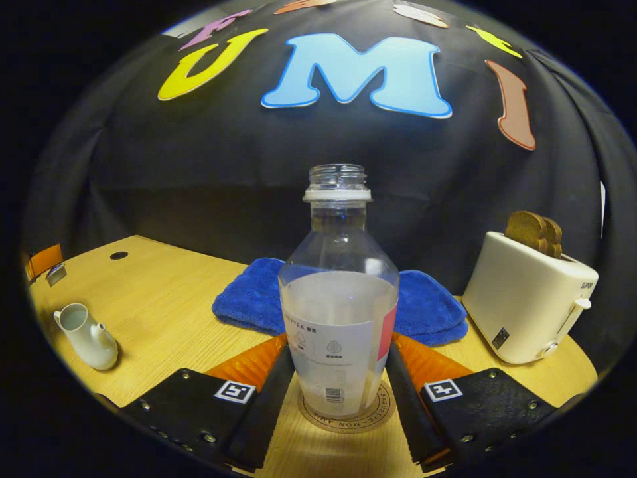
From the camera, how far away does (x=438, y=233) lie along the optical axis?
33.9 centimetres

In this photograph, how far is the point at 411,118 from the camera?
288mm

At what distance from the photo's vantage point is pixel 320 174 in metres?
0.091

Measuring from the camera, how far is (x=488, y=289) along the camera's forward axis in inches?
9.24

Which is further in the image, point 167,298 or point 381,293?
point 167,298

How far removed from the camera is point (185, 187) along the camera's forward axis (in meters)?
0.399

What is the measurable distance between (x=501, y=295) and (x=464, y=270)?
15.9cm

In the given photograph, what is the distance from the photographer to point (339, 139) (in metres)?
0.321

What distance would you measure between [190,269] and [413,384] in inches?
17.05

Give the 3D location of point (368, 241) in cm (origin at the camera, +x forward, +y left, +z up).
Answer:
(9.7, -2.4, -0.1)

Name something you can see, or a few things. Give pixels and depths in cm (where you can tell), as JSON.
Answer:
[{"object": "folded blue cloth", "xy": [243, 299], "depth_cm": 24.9}, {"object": "cream toaster", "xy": [525, 303]}, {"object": "water bottle", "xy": [336, 312]}, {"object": "round coaster", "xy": [369, 417]}, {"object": "white teapot", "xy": [87, 338]}]

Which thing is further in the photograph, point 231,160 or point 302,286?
point 231,160

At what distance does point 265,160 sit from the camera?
0.351 metres

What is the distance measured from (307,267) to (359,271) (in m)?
0.023

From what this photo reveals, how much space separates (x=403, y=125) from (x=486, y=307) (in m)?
0.368

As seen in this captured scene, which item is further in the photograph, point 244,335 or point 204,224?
point 204,224

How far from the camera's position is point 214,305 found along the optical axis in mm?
233

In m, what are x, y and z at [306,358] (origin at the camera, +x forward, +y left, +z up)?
(0.087, 0.007, -0.066)
